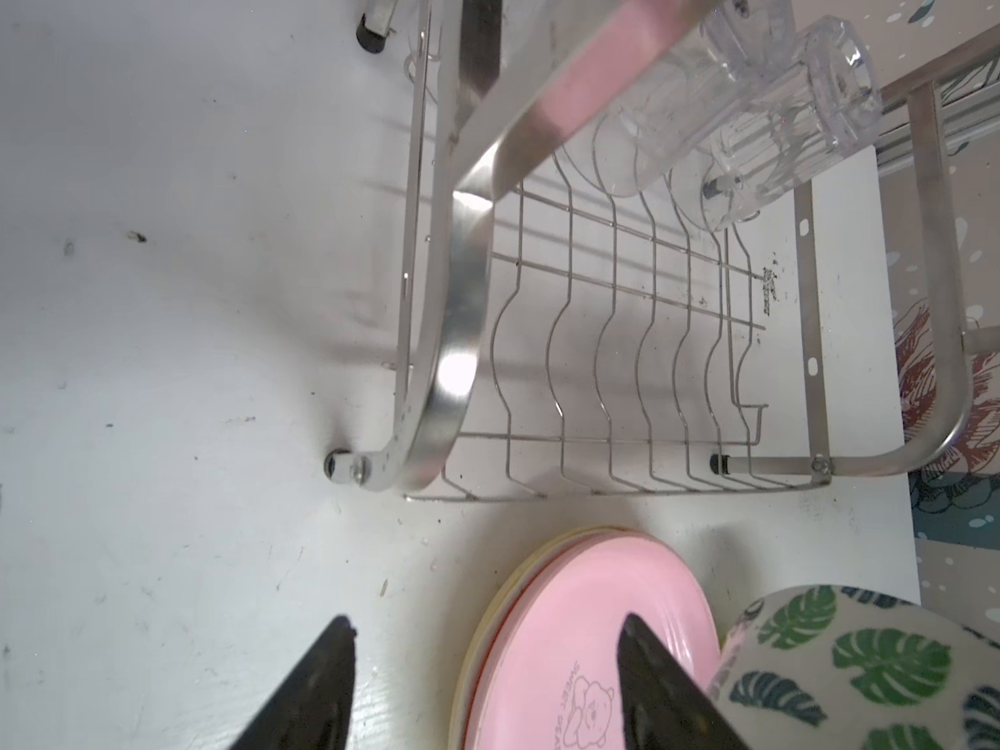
> Is rightward gripper motion going to take it toward the dish rack at (606, 331)?
A) Yes
B) No
A) Yes
> Does the pink plate at (545, 715) show up to the left of the hand in the frame?
A) No
B) Yes
A) No
> robot gripper, avoid the pink plate at (545, 715): which vertical image direction?
A) up
B) down
A) up
